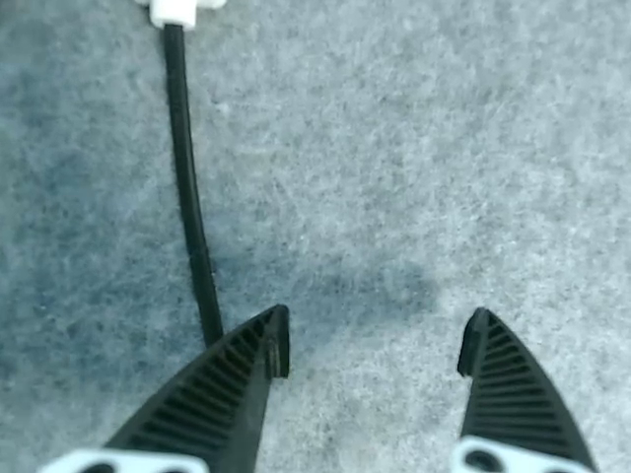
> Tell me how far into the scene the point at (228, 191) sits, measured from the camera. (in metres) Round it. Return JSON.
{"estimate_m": 0.13}
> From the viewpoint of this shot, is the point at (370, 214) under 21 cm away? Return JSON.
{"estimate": true}
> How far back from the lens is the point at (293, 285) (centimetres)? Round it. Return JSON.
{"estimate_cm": 13}
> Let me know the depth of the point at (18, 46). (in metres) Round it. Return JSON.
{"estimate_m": 0.12}
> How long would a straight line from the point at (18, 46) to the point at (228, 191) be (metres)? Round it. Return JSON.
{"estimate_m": 0.07}
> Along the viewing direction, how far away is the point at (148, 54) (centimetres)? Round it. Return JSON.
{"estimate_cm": 13}
